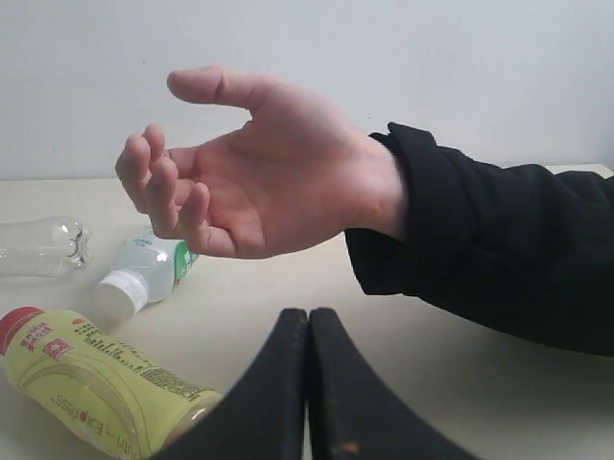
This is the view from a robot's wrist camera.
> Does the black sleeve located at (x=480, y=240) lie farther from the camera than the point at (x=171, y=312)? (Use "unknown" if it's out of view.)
No.
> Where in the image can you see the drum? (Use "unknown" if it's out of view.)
unknown
